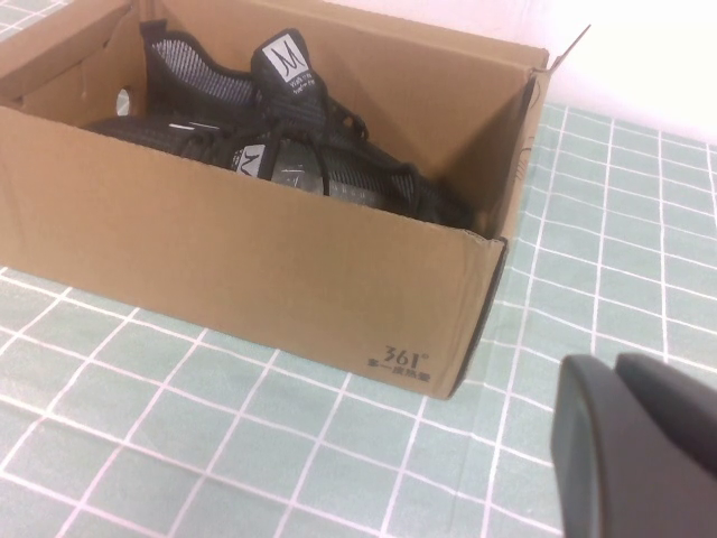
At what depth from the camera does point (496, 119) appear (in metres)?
0.508

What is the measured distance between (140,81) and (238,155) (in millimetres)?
216

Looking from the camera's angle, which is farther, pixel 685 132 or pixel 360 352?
pixel 685 132

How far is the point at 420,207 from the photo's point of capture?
1.566ft

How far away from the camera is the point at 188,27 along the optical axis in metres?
0.533

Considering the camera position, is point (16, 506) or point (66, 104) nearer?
point (16, 506)

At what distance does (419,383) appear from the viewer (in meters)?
0.415

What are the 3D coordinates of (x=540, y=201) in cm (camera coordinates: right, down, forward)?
(16.3, -7.3, 60.4)

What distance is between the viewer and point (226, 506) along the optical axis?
357 mm

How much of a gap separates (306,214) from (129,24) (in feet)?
0.950

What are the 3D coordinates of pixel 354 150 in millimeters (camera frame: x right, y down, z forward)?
(-1, -96, 489)

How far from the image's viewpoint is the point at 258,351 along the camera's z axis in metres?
0.435

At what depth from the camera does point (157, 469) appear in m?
0.367

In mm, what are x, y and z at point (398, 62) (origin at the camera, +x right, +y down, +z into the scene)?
(31, -165, 508)

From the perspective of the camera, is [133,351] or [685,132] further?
[685,132]

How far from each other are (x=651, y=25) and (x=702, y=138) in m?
0.138

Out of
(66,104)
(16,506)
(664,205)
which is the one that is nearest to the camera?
(16,506)

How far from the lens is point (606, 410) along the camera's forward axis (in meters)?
0.096

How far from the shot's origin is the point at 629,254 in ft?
1.835

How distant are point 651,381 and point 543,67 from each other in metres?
0.425

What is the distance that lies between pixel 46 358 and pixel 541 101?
0.353m

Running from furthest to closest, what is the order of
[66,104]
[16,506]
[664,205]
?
[664,205] → [66,104] → [16,506]

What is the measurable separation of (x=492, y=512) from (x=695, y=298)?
0.878 ft
